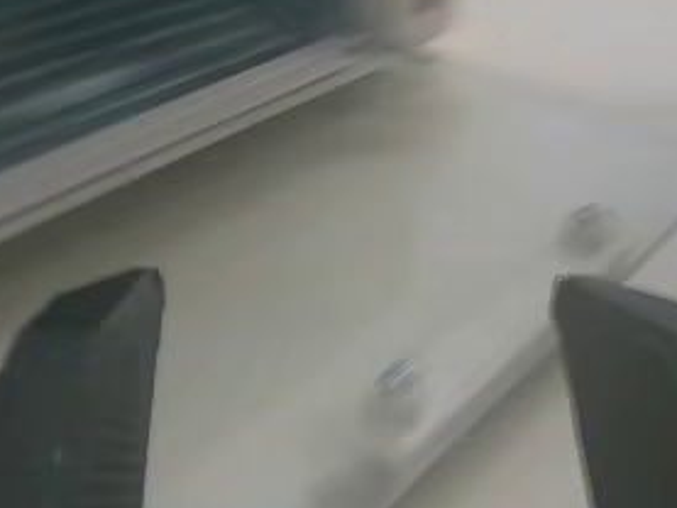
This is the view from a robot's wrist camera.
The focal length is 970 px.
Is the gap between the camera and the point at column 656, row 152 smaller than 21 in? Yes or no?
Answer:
yes
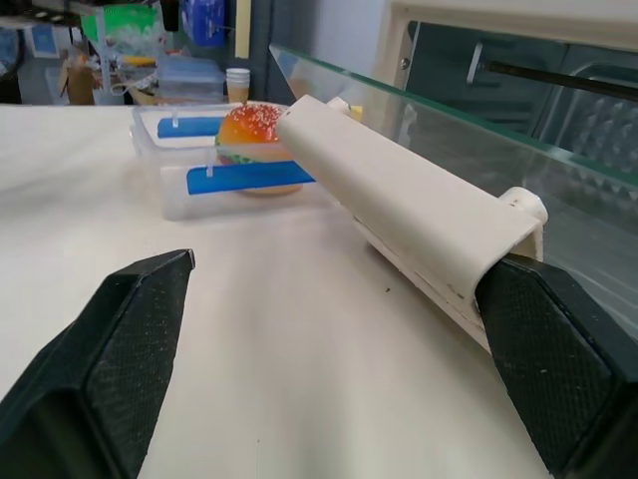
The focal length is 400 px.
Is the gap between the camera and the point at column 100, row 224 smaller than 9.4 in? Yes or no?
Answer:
no
